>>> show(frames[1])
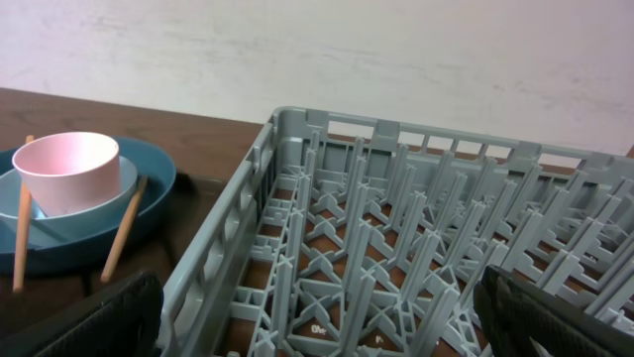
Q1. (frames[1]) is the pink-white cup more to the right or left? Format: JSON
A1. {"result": "left"}

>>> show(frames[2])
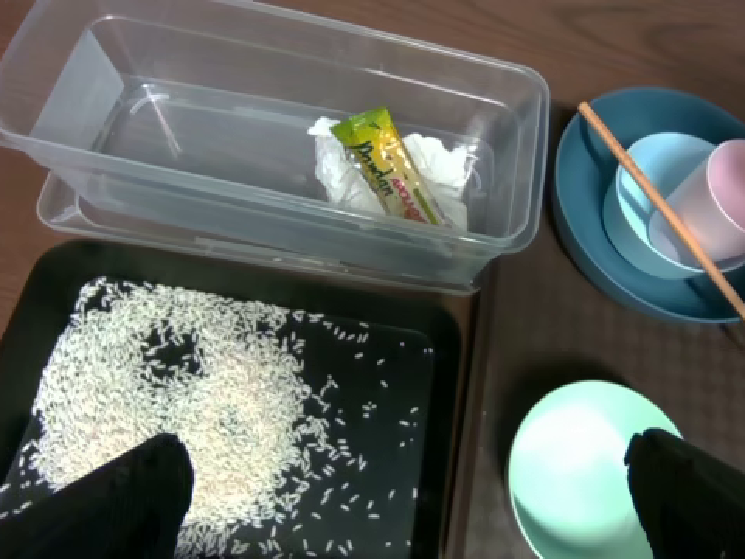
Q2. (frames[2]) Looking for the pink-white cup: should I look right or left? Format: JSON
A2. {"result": "right"}

